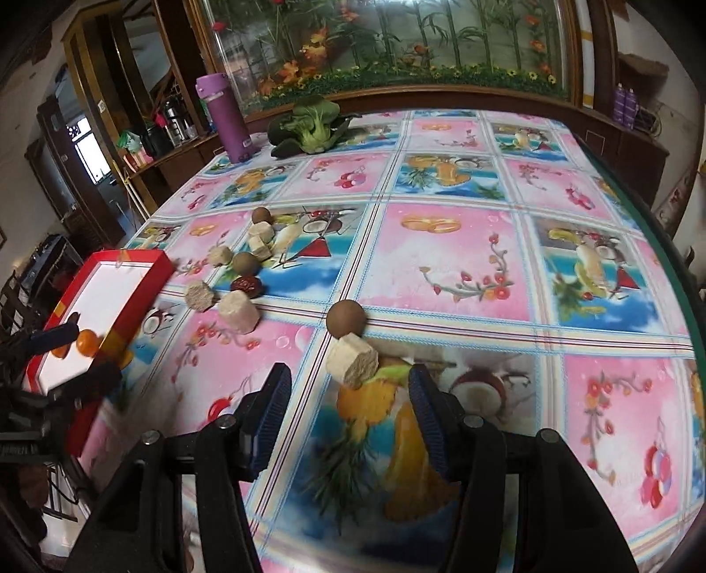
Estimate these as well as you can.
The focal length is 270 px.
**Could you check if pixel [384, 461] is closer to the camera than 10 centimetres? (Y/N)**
N

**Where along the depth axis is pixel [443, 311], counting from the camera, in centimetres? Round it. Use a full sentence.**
The camera is separated from pixel [443, 311] by 17 centimetres.

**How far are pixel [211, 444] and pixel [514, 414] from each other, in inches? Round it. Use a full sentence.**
Pixel [211, 444] and pixel [514, 414] sit about 6 inches from each other.

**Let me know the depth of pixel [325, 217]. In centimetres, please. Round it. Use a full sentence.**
Pixel [325, 217] is at a depth of 27 centimetres.

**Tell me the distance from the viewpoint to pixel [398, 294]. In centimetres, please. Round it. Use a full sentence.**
Pixel [398, 294] appears at a camera distance of 19 centimetres.

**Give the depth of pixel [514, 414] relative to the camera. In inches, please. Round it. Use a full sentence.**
Seen from the camera, pixel [514, 414] lies at a depth of 5 inches.

